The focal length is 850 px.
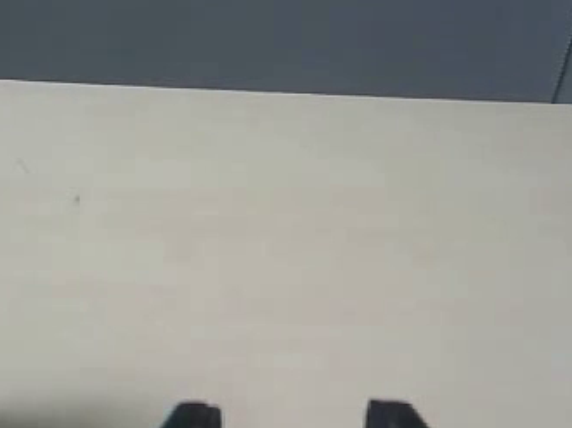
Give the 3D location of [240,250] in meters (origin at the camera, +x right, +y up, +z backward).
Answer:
(-0.026, -0.021, -0.490)

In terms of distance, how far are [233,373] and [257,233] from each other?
0.123 metres

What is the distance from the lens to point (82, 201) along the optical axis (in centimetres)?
52.0

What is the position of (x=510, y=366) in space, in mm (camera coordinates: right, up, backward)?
(111, -76, -420)

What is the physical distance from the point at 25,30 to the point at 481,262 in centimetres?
60.9

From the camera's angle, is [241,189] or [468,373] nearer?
[468,373]

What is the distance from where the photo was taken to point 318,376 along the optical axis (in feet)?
1.322

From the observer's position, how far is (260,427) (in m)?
0.373

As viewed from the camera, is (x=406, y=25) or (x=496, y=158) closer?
(x=496, y=158)

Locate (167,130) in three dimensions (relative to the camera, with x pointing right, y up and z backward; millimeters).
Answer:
(-84, 59, -611)

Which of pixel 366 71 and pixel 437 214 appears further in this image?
pixel 366 71

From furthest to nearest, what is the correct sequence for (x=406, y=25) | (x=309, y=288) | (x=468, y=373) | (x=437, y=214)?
(x=406, y=25)
(x=437, y=214)
(x=309, y=288)
(x=468, y=373)

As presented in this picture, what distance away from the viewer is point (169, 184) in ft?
1.794

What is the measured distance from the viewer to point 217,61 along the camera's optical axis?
93.6 cm

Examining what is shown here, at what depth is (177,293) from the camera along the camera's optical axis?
44.9 centimetres

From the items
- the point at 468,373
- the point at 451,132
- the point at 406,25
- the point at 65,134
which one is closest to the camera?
the point at 468,373

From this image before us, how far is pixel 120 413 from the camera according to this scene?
0.374m

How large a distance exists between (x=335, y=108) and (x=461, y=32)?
33.3cm

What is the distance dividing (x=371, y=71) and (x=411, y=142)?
345 mm

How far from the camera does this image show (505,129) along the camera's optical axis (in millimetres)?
660

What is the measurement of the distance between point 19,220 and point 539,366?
0.981 ft

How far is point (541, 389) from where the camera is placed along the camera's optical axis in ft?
1.335

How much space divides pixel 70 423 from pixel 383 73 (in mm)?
670
